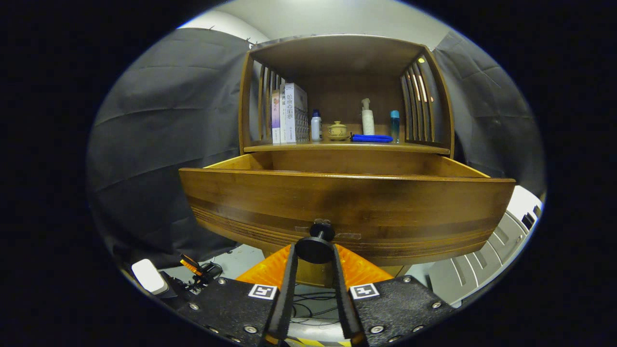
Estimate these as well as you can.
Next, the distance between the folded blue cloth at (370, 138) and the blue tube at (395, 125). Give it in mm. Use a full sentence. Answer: Between the folded blue cloth at (370, 138) and the blue tube at (395, 125), the distance is 148 mm.
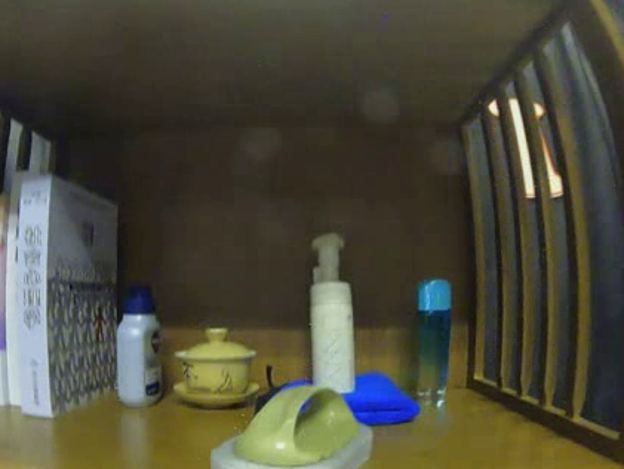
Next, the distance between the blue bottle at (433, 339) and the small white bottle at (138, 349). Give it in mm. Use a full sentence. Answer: Between the blue bottle at (433, 339) and the small white bottle at (138, 349), the distance is 294 mm.
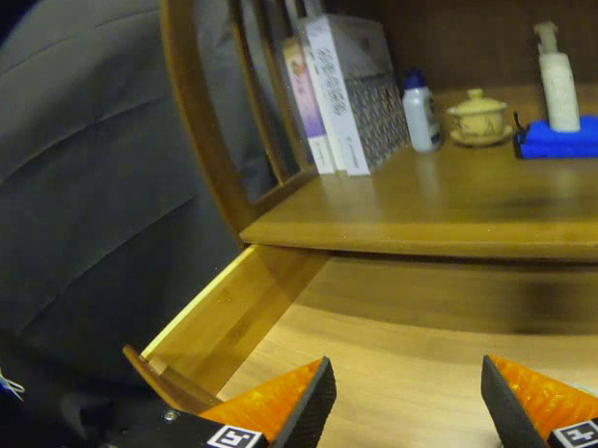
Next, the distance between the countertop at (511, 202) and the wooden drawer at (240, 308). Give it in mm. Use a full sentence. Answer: Between the countertop at (511, 202) and the wooden drawer at (240, 308), the distance is 295 mm.
